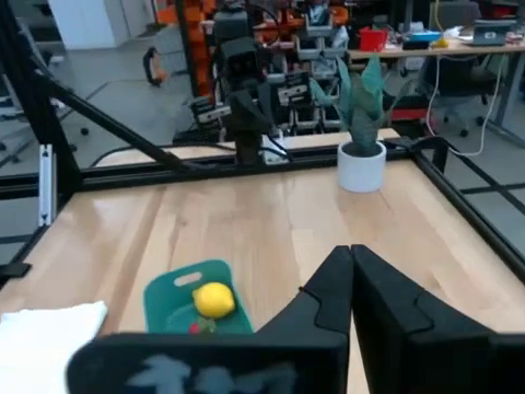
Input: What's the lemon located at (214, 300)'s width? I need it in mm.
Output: It's about 44 mm across.
